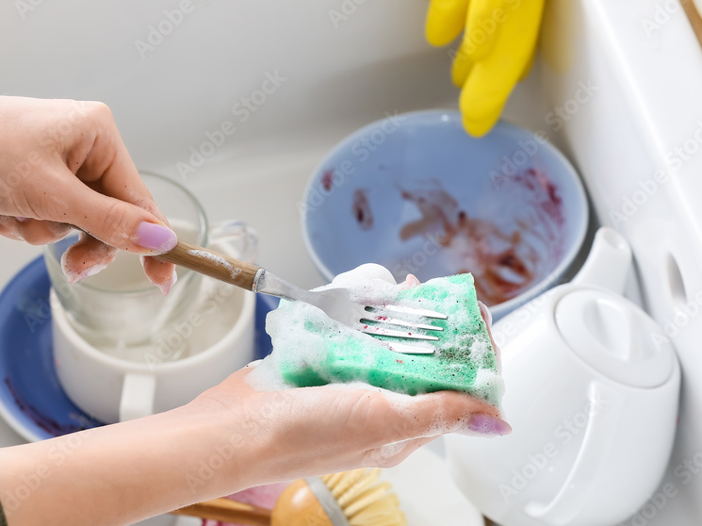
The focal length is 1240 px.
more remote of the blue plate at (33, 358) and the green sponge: The blue plate.
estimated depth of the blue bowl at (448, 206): 91 cm.
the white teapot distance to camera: 67 cm.
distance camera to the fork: 63 cm.
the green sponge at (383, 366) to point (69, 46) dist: 39 cm.
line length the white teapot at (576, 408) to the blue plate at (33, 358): 37 cm.
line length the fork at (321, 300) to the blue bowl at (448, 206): 31 cm.
